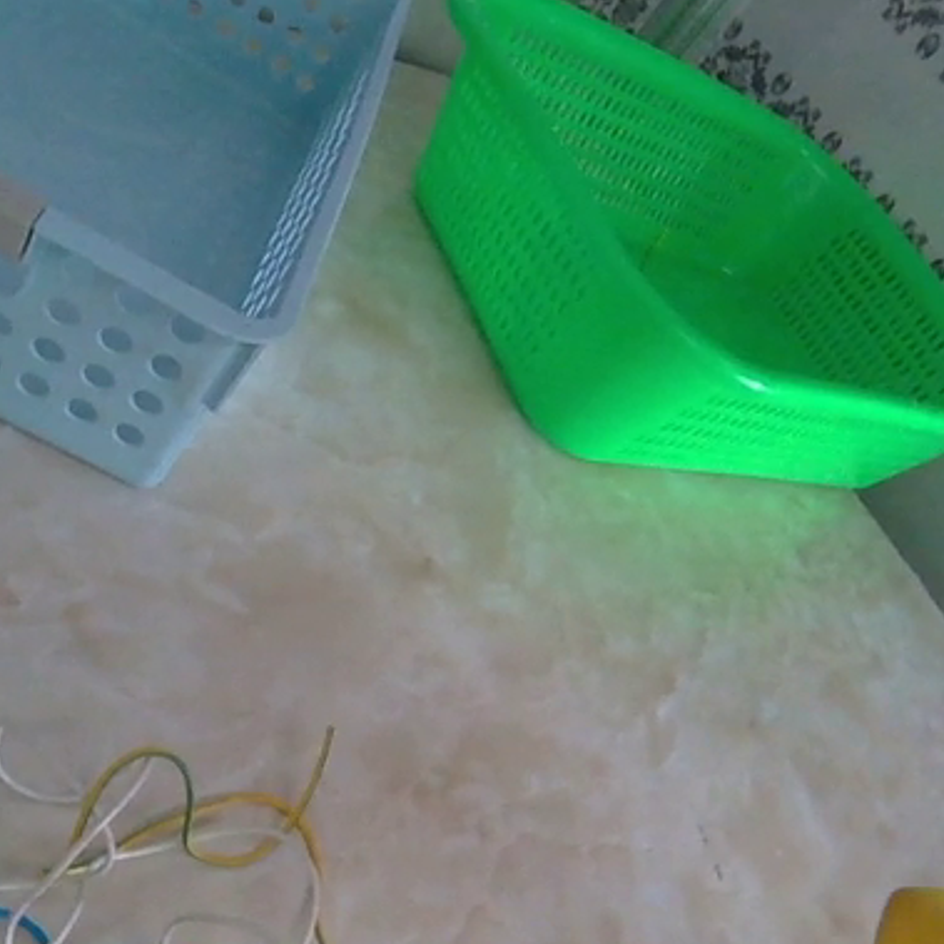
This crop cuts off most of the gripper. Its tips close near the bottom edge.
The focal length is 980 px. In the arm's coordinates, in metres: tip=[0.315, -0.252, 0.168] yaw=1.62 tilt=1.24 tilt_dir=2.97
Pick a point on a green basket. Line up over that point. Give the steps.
Green basket: pixel (579, 200)
Going straight down, the gripper lands: below the image
Error right in the image ≈ 0.109 m
Error up in the image ≈ 0.319 m
Image right, in the arm's axes = (cos(yaw), sin(yaw)) = (cos(1.62), sin(1.62)) = (-0.049, 0.999)
Image up, in the arm's axes = (-sin(yaw), cos(yaw)) = (-0.999, -0.049)
Move = error right × image right + error up × image up = 0.109 × (-0.049, 0.999) + 0.319 × (-0.999, -0.049) = (-0.324, 0.093) m
New position = tip + move = (0.315, -0.252) + (-0.324, 0.093) = (-0.009, -0.159) m
Distance to move = √((-0.324)² + 0.093²) = 0.337 m
Lined up before the move (within 0.02 m)? 0.337 ≥ 0.02, so no
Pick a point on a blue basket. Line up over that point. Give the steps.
Blue basket: pixel (143, 193)
Going straight down, the gripper lands: below the image
Error right in the image ≈ -0.033 m
Error up in the image ≈ 0.330 m
Image right, in the arm's axes = (cos(yaw), sin(yaw)) = (cos(1.62), sin(1.62)) = (-0.049, 0.999)
Image up, in the arm's axes = (-sin(yaw), cos(yaw)) = (-0.999, -0.049)
Move = error right × image right + error up × image up = -0.033 × (-0.049, 0.999) + 0.330 × (-0.999, -0.049) = (-0.328, -0.049) m
New position = tip + move = (0.315, -0.252) + (-0.328, -0.049) = (-0.013, -0.301) m
Distance to move = √((-0.328)² + (-0.049)²) = 0.332 m
Lined up before the move (within 0.02 m)? 0.332 ≥ 0.02, so no
